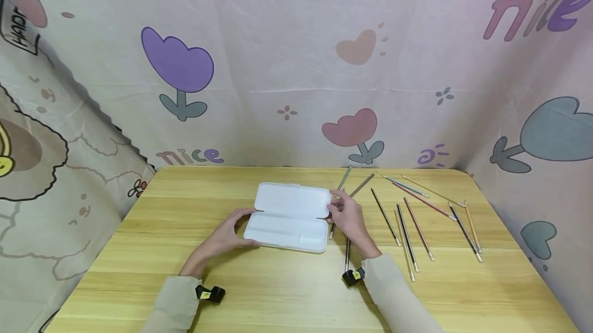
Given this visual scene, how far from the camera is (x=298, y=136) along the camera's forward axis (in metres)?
0.613

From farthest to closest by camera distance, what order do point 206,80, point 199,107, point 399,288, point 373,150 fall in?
point 373,150 > point 199,107 > point 206,80 > point 399,288

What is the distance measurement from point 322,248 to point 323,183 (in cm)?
21.6

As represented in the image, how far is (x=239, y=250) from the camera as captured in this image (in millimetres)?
512

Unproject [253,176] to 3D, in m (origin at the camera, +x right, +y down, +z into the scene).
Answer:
(-0.154, 0.038, 0.684)

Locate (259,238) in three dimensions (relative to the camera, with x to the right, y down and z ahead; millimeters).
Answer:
(-102, 196, 517)

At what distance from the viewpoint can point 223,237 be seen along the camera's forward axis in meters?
0.462

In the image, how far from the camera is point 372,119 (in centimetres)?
57.0

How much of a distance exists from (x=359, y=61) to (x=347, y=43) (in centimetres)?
4.9

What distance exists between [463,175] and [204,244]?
2.486ft

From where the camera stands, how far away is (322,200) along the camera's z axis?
57.7cm

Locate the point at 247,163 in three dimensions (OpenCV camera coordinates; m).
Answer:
(-0.178, -0.009, 0.695)

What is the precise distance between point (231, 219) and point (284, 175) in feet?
0.791

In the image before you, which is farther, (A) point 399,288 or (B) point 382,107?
(B) point 382,107

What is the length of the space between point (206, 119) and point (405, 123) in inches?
20.88

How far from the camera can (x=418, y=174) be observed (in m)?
0.682

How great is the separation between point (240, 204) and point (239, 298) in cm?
24.6

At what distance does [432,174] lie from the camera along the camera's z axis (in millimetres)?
681

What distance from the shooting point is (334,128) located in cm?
58.7

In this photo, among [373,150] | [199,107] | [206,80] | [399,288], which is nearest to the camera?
[399,288]

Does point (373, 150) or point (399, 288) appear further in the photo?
point (373, 150)

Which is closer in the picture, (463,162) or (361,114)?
(361,114)

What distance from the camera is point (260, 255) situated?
0.503 m
